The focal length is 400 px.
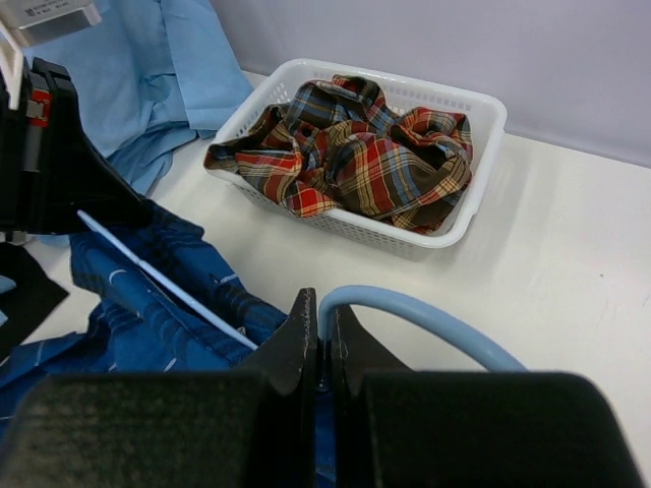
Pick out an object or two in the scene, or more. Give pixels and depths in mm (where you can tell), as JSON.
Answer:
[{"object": "plaid shirt", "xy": [356, 153], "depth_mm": 486}, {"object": "pale blue hanger", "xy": [427, 320]}]

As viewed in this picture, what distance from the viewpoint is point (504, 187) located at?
1.914ft

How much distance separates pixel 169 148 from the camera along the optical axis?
2.203ft

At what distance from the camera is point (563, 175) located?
586 mm

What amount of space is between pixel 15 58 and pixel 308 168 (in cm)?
33.5

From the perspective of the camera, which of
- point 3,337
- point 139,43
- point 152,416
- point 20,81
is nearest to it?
point 152,416

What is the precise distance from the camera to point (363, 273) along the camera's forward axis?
1.727 ft

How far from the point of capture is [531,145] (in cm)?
62.3

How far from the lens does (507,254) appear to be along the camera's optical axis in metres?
0.522

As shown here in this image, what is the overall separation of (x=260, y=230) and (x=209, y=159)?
129 mm

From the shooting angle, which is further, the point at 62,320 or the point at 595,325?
the point at 62,320

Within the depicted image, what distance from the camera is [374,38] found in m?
0.638

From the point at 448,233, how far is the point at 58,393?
1.383 feet

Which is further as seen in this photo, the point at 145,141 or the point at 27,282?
the point at 145,141

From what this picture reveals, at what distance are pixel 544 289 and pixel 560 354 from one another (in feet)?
0.270

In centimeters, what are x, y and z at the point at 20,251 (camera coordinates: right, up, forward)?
(-46.7, -0.5, 59.5)

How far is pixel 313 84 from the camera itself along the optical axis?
0.479m

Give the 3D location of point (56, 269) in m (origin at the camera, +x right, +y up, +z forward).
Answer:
(-0.399, -0.031, 0.576)
